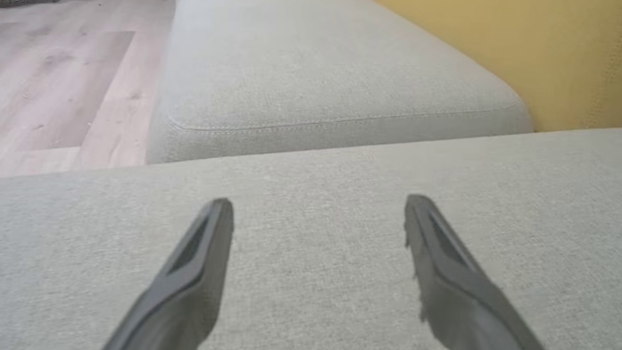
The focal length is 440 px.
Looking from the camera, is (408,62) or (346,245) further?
(408,62)

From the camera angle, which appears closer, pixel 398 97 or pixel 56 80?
pixel 398 97

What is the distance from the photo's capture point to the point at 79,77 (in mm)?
1603

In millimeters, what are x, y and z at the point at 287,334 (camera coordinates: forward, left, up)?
(230, 12, -84)

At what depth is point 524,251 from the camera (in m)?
0.282

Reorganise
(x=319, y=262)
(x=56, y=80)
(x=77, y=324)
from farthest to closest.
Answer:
(x=56, y=80) > (x=319, y=262) > (x=77, y=324)

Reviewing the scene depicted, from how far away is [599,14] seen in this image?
564 millimetres

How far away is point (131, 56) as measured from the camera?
1.816 metres

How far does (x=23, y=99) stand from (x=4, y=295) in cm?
142.8

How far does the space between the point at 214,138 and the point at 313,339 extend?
0.360 meters

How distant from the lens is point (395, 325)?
0.234 meters

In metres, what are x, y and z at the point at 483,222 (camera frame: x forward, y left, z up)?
(0.307, -0.122, -0.034)

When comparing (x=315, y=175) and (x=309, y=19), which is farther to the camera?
(x=309, y=19)

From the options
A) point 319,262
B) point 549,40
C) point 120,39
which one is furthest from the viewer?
point 120,39

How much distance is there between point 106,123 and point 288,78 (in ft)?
2.876

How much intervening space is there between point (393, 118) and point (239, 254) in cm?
36.1

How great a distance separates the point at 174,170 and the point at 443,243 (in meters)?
0.340

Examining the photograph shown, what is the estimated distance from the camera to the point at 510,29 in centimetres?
73.0

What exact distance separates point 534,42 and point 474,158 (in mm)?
395

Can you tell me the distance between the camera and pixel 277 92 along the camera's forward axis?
1.942ft

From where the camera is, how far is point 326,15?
2.997ft

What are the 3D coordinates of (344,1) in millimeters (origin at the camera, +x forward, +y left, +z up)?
(1077, -83, 432)

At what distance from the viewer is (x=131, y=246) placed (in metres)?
0.291
